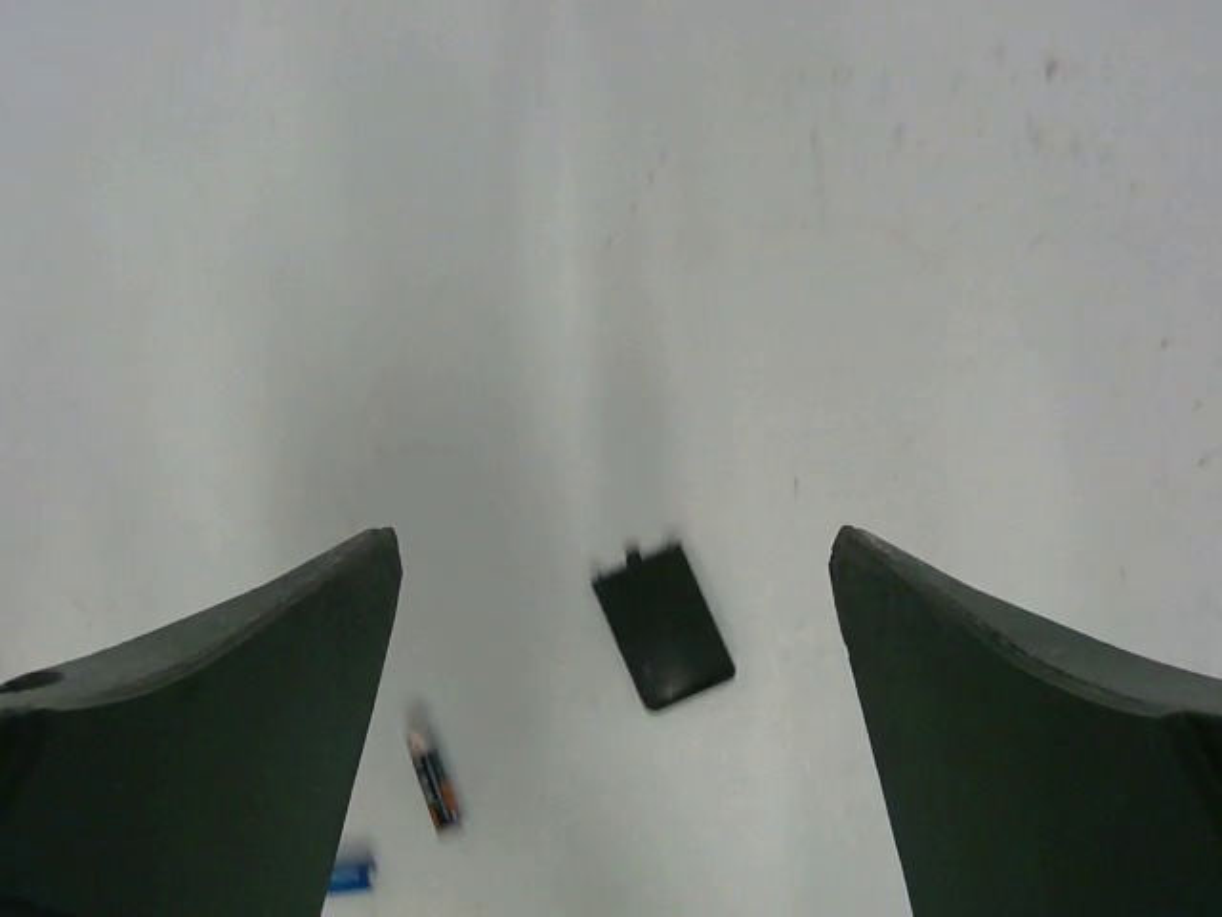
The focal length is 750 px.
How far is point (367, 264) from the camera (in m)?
0.314
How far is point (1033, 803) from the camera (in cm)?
7.8
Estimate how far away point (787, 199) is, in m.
0.309
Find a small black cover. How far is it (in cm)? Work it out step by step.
Location: (652, 600)
Opposite edges: (630, 551), (692, 693)
Span in the image = sqrt((692 - 630)^2 + (693 - 551)^2) = 155 px
True span ≈ 5.9 cm
Distance = focal length * true span / span in the image = 750 * 5.9 / 155 = 28.5 cm
